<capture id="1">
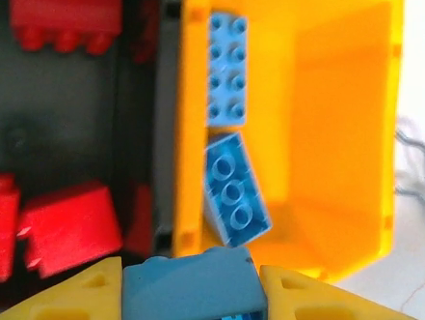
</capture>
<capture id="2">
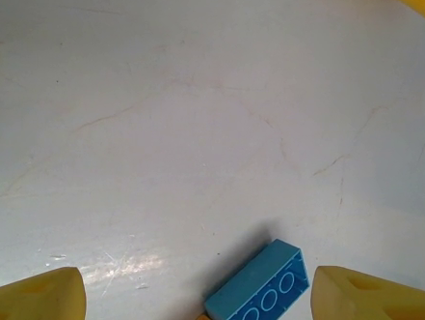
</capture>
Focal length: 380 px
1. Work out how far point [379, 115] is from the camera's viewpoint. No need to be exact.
12 inches.
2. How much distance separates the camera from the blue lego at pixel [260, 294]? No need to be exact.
9 inches.
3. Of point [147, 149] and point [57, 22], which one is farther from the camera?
Point [147, 149].
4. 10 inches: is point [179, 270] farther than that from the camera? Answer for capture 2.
No.
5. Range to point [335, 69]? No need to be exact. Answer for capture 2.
10 inches.
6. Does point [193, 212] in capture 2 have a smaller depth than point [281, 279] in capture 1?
No.
